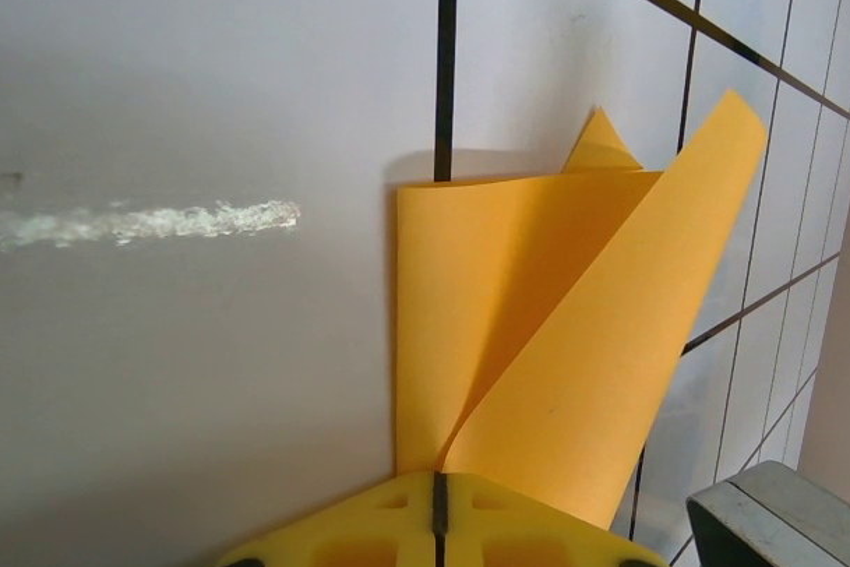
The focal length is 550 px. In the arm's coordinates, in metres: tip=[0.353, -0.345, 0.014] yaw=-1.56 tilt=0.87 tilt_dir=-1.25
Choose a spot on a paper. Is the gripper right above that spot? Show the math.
Paper: pixel (547, 340)
Where the gripper would land: (421, 490)
Gap right in the picture ≈ 0.019 m
Gap up in the picture ≈ 0.026 m
Picture right, in the arm's axes = (cos(yaw), sin(yaw)) = (cos(-1.56), sin(-1.56)) = (0.011, -1.000)
Picture up, in the arm's axes = (-sin(yaw), cos(yaw)) = (1.000, 0.011)
Move = gap right * picture right + gap up * picture up = 0.019 * (0.011, -1.000) + 0.026 * (1.000, 0.011) = (0.026, -0.019) m
Goal = tip + move = (0.353, -0.345) + (0.026, -0.019) = (0.379, -0.364) m
Distance to move = sqrt(0.026^2 + (-0.019)^2) = 0.032 m
Lined up (within 0.02 m)? 0.032 >= 0.02, so no
